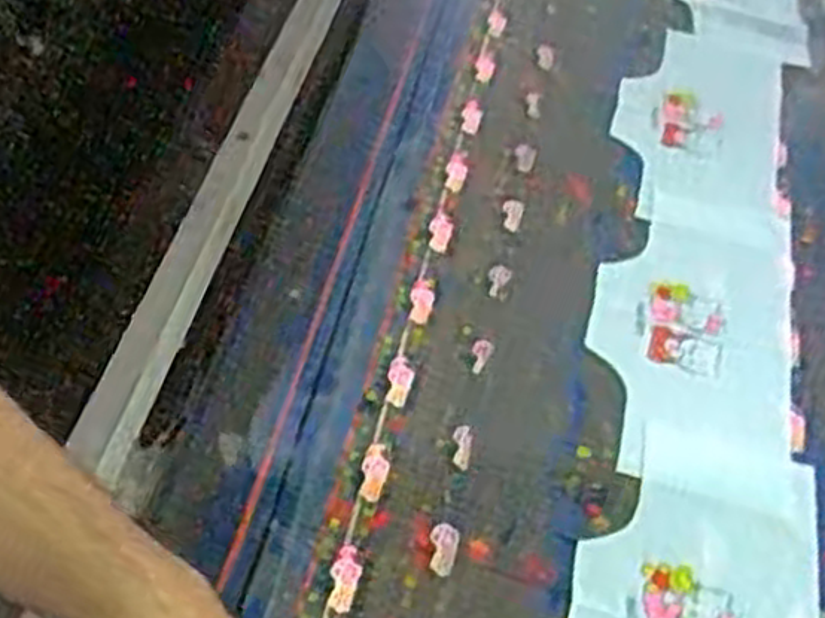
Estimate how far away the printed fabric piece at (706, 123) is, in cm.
89.1
